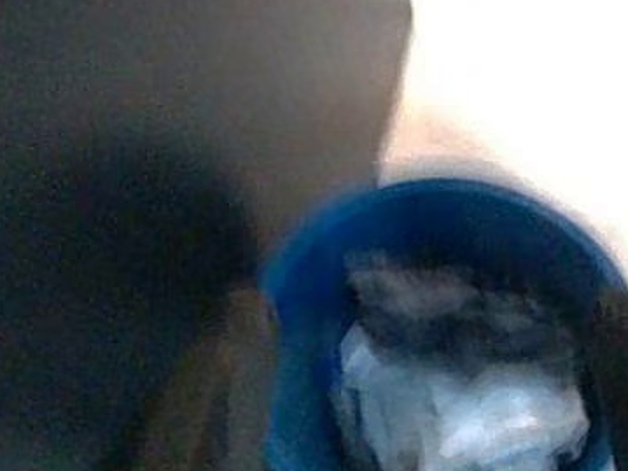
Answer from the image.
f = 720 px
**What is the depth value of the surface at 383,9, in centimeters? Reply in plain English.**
75.7 centimetres, roughly.

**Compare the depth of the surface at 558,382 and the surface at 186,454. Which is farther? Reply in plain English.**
The surface at 558,382 is farther.

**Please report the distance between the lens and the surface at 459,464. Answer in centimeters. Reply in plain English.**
Close to 52.1 centimetres.

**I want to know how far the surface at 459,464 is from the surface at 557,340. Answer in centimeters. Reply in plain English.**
Just about 11.7 centimetres.

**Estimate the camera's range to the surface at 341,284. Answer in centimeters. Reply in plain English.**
Its depth is about 59.1 centimetres.

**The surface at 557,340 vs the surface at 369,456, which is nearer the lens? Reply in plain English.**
The surface at 557,340 is in front.

